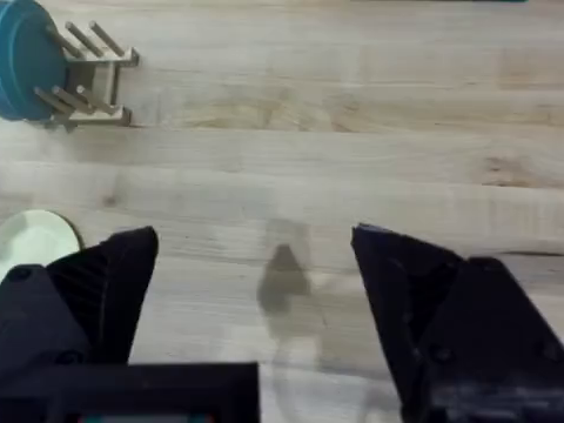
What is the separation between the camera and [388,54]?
43.2 cm

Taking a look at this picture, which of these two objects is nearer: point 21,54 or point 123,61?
point 21,54

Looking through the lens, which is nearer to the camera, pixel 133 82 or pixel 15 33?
pixel 15 33

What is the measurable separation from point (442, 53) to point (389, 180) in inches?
5.32

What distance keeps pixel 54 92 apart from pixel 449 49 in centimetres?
38.1

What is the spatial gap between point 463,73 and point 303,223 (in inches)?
8.21

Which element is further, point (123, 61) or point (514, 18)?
point (123, 61)

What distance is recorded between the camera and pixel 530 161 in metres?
0.400

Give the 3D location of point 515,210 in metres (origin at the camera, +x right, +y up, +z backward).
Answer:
(0.205, 0.001, -0.395)

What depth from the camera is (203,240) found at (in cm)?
42.8

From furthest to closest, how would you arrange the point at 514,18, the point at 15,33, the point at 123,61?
1. the point at 123,61
2. the point at 514,18
3. the point at 15,33

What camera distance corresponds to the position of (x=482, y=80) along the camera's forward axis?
416 millimetres

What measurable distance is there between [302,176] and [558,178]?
22.5 centimetres

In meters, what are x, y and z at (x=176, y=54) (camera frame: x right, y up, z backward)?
(-0.116, 0.173, -0.463)

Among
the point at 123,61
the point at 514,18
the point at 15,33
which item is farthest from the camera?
the point at 123,61

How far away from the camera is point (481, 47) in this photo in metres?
0.421

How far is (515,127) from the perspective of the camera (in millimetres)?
406

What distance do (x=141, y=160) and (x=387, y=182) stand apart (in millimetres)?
253

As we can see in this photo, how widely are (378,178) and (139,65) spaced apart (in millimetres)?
288

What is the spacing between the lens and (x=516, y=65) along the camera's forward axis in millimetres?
414

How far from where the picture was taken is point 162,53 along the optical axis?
1.527ft

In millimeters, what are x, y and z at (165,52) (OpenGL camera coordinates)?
(-130, 177, -465)

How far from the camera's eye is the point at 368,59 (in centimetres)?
43.4
